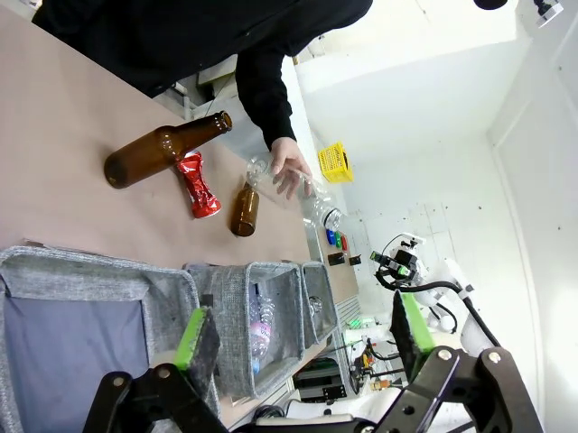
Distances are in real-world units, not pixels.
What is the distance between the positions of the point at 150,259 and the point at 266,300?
0.345 metres

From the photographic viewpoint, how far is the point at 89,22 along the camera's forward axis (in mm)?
394

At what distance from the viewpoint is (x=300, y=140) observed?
1652 millimetres

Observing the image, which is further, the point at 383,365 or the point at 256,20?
the point at 383,365

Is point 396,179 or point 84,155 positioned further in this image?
point 396,179

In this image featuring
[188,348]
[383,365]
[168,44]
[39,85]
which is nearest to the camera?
[188,348]

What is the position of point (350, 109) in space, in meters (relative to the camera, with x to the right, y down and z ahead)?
(0.493, -0.889, 2.481)

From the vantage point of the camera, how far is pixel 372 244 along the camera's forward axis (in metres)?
3.725

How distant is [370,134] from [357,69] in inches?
42.18

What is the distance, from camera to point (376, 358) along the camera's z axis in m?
2.476

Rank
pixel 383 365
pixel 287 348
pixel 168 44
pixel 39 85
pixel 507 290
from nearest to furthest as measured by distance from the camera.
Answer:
pixel 39 85 < pixel 168 44 < pixel 287 348 < pixel 383 365 < pixel 507 290

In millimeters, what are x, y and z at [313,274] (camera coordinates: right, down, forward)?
(83, 179, 1087)

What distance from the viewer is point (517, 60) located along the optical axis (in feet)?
6.107

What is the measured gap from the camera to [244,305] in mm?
463

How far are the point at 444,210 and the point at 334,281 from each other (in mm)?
1938

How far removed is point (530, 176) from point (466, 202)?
900mm

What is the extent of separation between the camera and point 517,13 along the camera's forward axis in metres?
1.594

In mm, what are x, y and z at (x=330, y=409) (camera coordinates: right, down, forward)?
(132, 591, 910)

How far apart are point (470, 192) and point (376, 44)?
7.250 feet

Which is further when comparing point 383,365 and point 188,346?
point 383,365

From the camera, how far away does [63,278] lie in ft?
0.969

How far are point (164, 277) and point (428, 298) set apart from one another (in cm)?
86.8

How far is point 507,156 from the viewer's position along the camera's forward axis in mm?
2940
